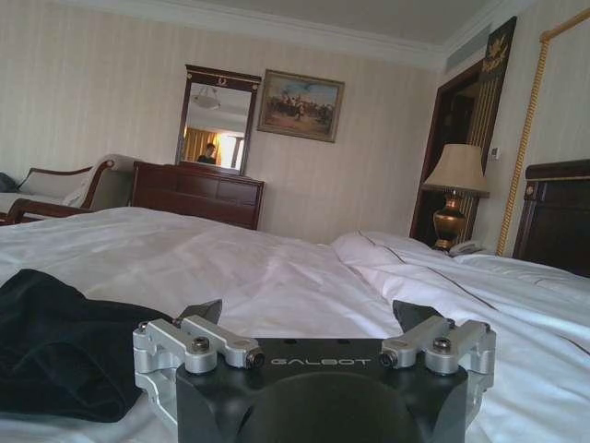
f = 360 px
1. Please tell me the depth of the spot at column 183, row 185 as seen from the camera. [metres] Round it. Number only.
3.22
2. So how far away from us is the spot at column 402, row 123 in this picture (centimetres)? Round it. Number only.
370
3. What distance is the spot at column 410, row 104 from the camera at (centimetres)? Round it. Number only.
368
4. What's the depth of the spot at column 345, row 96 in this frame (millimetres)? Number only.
3661
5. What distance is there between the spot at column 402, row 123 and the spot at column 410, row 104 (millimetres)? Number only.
205
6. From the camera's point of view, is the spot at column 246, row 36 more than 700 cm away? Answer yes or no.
no
